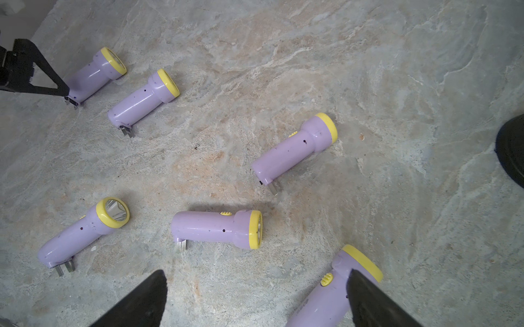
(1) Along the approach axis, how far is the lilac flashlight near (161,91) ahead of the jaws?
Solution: about 0.276 metres
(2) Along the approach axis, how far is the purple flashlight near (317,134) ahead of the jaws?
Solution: about 0.180 metres
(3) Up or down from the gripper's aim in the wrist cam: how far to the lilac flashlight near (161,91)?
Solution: 0.065 metres up
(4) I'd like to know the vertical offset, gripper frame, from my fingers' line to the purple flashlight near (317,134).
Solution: 0.021 metres up
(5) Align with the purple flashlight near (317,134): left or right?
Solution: right
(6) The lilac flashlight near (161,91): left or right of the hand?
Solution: left
